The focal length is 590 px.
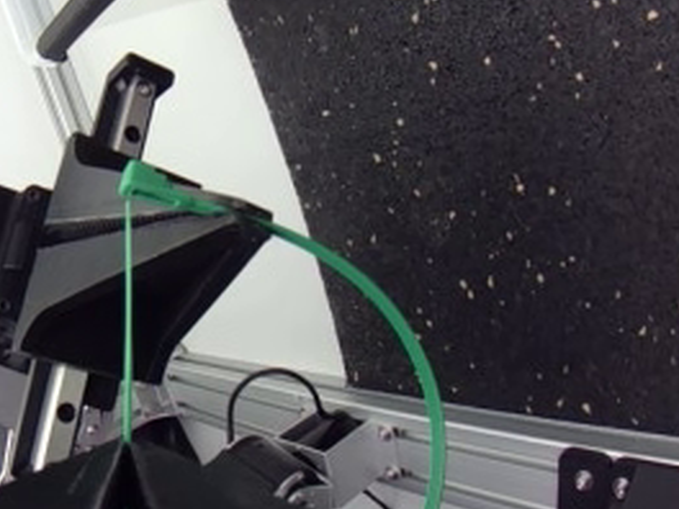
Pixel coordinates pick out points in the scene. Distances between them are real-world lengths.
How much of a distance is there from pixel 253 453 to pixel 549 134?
32.0cm

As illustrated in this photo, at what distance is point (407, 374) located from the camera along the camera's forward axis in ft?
1.541

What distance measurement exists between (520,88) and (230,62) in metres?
0.276

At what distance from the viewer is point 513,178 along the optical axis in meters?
0.353

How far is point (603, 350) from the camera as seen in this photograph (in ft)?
1.125

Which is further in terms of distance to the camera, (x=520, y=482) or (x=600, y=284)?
(x=520, y=482)

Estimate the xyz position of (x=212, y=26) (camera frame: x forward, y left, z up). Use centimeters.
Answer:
(49.5, 10.3, 20.7)

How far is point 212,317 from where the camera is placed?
2.199 ft

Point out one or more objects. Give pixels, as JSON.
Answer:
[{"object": "thin strand", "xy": [129, 330]}]

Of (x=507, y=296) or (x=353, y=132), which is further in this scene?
(x=353, y=132)

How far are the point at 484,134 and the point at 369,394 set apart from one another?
25.0 centimetres

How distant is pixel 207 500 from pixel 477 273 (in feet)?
1.135

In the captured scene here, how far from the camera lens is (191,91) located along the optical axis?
1.805 feet

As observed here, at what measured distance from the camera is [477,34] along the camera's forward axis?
1.085ft

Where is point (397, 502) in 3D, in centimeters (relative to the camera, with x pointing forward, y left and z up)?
(54.1, -6.9, -23.6)

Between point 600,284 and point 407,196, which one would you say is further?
point 407,196

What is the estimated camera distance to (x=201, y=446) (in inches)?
32.18

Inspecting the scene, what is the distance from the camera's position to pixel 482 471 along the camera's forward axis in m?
0.415
